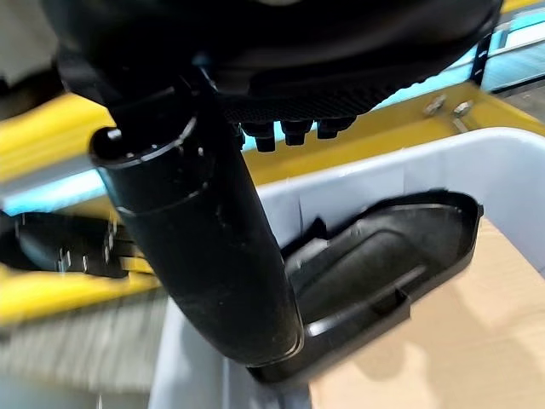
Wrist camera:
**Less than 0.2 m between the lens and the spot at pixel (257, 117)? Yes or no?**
yes

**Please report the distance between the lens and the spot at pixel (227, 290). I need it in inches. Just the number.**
3.0

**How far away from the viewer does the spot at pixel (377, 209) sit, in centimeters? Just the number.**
31.5

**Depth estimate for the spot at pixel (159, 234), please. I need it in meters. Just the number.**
0.064

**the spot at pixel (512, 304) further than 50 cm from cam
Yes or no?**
no

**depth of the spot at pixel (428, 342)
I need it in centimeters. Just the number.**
23.1

